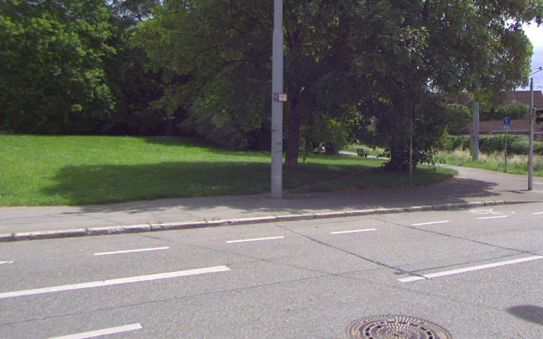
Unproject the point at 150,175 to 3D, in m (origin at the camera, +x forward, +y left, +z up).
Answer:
(14.95, 3.82, -0.19)

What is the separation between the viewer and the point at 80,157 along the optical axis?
20.4 m

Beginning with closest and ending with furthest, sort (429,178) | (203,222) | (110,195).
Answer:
(203,222) → (110,195) → (429,178)

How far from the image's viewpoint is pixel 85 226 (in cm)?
812

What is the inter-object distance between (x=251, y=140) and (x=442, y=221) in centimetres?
3112

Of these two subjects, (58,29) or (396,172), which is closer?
(396,172)

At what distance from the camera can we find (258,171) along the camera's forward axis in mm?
16747

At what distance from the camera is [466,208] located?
11049 millimetres

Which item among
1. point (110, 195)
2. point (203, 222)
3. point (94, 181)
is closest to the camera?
point (203, 222)

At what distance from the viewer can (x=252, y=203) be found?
10.8 meters

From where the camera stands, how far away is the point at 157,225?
862 centimetres

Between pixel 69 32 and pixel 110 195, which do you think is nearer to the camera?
pixel 110 195

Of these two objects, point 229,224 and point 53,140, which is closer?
point 229,224

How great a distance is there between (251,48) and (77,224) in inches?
402

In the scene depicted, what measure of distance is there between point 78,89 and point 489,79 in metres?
29.6

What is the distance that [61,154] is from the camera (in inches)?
822

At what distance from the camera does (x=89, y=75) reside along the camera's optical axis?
116 ft

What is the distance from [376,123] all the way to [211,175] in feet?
19.2

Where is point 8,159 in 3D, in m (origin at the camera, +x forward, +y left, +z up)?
(18.47, 10.05, 0.42)

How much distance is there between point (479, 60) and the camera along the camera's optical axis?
13859mm

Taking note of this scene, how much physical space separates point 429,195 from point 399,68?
12.8ft

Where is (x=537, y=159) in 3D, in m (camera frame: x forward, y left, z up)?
(23.77, -14.52, 0.50)

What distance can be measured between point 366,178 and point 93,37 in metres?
28.6
